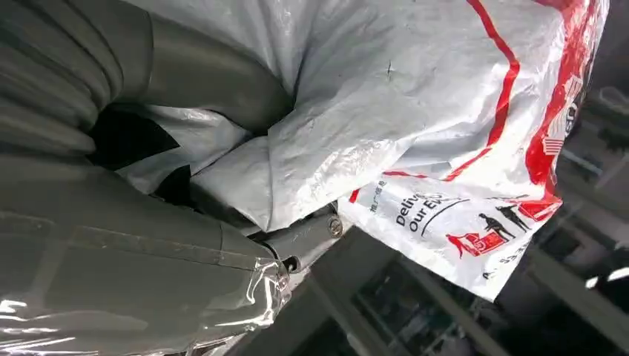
Give me the range from the camera to the spot at pixel <326, 282>. Use m. Digits only.
2.72

Give me the range from the camera to the spot at pixel <308, 340>. Use m. Digits only.
2.76

Give me the range from the camera to the spot at pixel <251, 340>. Use m. Digits only.
2.78

Give me the range from the camera to the spot at pixel <324, 291>. Use m. Digits only.
2.65

Give me the range from the camera to the spot at pixel <294, 331>. Use m. Digits only.
2.77

Give me the range from the camera to the spot at pixel <351, 263>. Use m. Digits only.
2.80

I want to know how far the spot at pixel <322, 297> is from the camera. Use m. Digits only.
2.64

